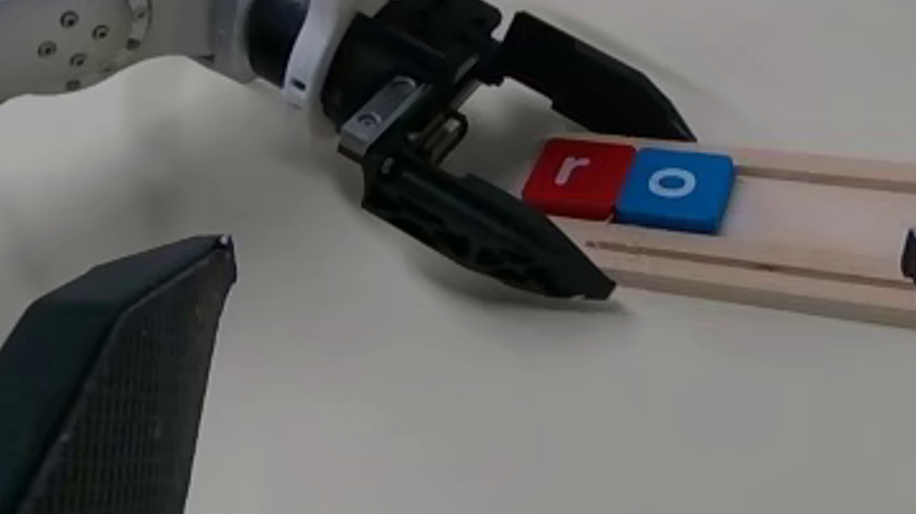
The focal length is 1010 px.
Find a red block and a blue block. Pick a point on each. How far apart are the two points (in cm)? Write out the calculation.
Red block: at (576, 179), depth ≈ 31.8 cm
Blue block: at (678, 192), depth ≈ 30.6 cm
Difference across the image ≈ 3.0 cm
Depth difference = 31.8 − 30.6 = 1.2 cm
Straight-line distance = √(difference across the image² + depth difference²) = √(3.0² + 1.2²) = 3.2 cm
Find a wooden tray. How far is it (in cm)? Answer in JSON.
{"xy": [820, 225], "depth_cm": 29.2}
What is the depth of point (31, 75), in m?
0.308
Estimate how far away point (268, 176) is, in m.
0.359
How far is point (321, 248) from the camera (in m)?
0.323
